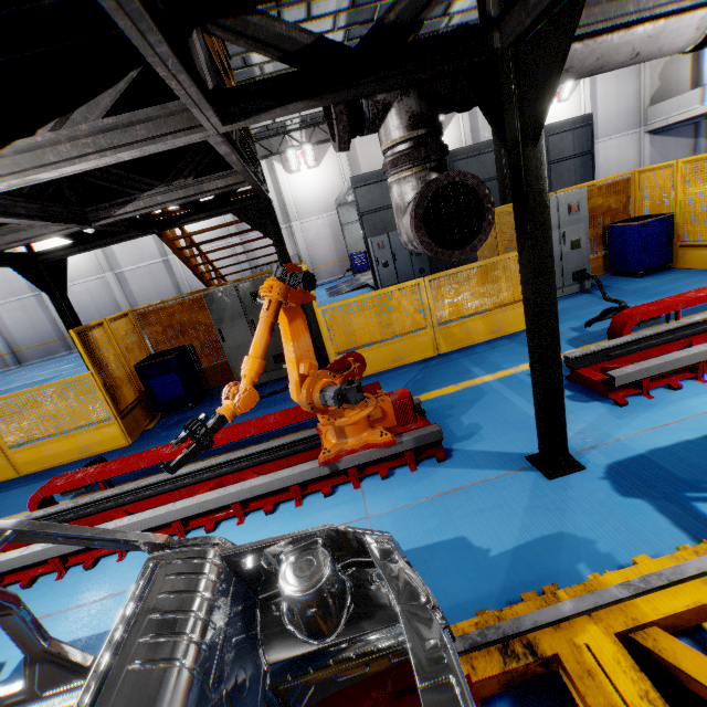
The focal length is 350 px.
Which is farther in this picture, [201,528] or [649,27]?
[201,528]

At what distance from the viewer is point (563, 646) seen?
1905 millimetres

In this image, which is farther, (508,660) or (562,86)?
(562,86)

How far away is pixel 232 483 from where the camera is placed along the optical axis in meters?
4.39

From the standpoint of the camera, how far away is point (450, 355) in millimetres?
6609

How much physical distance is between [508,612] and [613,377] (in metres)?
2.93

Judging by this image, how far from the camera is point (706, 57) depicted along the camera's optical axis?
894 inches

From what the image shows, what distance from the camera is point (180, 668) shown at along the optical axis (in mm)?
1304

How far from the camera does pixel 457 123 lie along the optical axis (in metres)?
22.2

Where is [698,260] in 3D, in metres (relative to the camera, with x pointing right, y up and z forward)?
(7.28, 1.97, 7.45)

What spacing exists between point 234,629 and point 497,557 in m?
1.99

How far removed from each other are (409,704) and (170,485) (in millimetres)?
3574

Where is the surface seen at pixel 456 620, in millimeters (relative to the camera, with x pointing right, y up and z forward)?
(691, -1785, 2365)

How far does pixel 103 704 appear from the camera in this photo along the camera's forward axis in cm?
118

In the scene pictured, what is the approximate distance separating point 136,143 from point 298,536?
260 centimetres

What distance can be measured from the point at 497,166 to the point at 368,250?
20.6ft

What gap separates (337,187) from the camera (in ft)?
73.6

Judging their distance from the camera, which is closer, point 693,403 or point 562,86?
point 693,403

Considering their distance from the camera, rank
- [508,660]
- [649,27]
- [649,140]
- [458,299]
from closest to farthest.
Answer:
[508,660] → [649,27] → [458,299] → [649,140]

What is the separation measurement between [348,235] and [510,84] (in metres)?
19.9

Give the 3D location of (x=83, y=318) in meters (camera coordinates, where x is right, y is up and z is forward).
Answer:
(-17.42, 2.24, 22.80)

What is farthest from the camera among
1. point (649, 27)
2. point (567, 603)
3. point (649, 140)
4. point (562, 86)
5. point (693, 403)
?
point (649, 140)

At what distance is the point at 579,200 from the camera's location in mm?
7512
